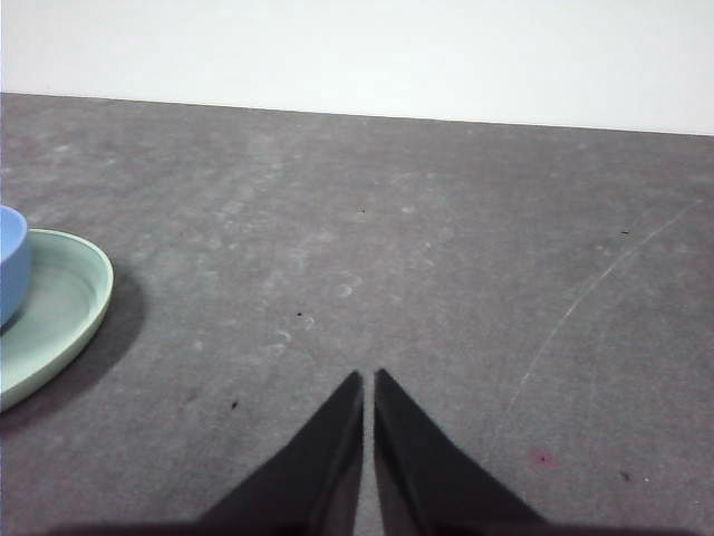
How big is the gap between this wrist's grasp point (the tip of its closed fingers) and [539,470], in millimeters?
155

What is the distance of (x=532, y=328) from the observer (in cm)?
32.4

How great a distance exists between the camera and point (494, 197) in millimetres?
487

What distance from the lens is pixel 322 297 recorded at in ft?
1.147

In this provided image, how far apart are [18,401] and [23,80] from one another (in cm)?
68.8

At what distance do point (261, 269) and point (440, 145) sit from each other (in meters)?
0.316

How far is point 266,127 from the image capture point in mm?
650

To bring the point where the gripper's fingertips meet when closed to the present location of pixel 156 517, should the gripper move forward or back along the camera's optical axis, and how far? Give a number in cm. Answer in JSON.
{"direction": "forward", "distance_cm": 9.4}

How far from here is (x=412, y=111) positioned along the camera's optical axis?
0.683 meters

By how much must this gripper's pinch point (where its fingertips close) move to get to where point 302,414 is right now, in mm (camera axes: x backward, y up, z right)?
(-140, -48, -34)

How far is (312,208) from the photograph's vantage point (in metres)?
0.463

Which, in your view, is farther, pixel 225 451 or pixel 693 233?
pixel 693 233

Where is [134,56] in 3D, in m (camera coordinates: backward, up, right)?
(-0.705, 0.293, -0.322)

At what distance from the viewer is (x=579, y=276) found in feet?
1.229

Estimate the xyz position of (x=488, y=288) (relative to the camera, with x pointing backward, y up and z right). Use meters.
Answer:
(-0.360, -0.016, 0.087)

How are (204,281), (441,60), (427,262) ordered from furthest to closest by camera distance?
(441,60)
(427,262)
(204,281)

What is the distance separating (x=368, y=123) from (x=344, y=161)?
0.440 ft

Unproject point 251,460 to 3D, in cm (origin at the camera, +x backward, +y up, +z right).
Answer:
(-24.1, -9.3, -5.5)

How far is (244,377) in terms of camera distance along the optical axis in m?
0.285

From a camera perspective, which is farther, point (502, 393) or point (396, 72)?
point (396, 72)

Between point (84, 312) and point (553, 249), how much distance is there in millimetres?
345

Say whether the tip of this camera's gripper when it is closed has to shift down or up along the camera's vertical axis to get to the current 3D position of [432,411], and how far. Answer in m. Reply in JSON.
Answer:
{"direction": "down", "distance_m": 0.047}

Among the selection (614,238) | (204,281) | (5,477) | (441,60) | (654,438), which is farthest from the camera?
(441,60)

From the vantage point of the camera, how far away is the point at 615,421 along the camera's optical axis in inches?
10.35

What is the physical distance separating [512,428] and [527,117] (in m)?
0.511

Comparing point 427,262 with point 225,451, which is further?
point 427,262

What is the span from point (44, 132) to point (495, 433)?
0.644m
